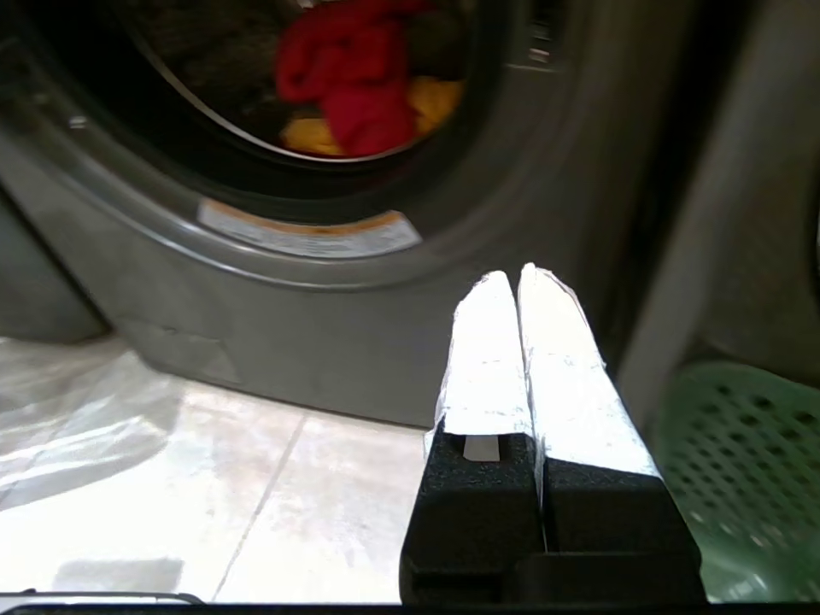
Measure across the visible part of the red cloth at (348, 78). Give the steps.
Actual size ≈ 15.3 cm
Edge pixels: (276, 78), (408, 78)
Size in the image = 408 − 276 = 132 px
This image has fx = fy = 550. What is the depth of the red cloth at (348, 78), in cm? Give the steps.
Depth = focal length × actual size ÷ size in the image = 550 × 15.3 ÷ 132 = 63.8 cm
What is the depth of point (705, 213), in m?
0.419
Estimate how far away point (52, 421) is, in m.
0.794
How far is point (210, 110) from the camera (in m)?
0.614
